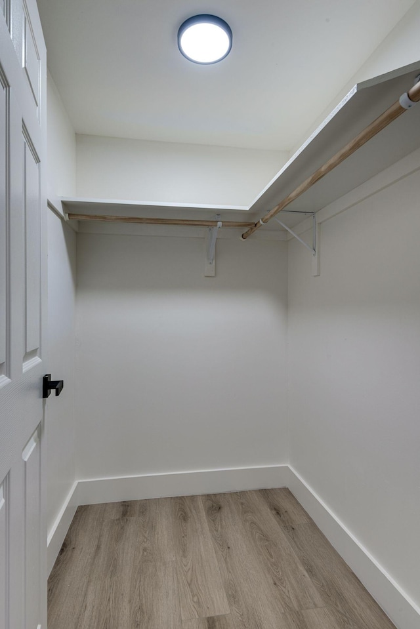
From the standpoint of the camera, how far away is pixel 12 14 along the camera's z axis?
2.57ft

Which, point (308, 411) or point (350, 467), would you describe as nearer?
point (350, 467)

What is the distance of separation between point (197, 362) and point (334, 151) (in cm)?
151

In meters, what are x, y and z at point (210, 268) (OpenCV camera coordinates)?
(0.01, -0.32, 2.26)

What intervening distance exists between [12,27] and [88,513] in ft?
7.57

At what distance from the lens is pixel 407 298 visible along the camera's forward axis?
50.1 inches

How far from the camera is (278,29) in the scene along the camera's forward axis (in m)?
1.35

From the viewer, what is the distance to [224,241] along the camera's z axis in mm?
2295

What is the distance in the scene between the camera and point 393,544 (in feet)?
4.34

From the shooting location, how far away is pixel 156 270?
223cm

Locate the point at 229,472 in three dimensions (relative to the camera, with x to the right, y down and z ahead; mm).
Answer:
(135, 1100, 2279)

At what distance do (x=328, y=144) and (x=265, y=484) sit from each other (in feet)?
7.03

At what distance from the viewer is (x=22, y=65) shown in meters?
0.88

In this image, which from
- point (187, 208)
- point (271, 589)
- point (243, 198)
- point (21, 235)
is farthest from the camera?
point (243, 198)

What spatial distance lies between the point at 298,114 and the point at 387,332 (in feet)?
4.53

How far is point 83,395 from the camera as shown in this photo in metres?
2.15

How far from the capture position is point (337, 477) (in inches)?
67.9

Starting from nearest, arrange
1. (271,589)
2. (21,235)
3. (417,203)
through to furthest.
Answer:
(21,235) → (417,203) → (271,589)

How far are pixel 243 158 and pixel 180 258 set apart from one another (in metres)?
0.84

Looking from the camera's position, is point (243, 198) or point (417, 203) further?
point (243, 198)

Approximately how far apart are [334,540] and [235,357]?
1162 millimetres

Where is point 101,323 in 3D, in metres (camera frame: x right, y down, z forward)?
(-0.72, 0.06, 2.17)

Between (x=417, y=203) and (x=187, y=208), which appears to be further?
(x=187, y=208)
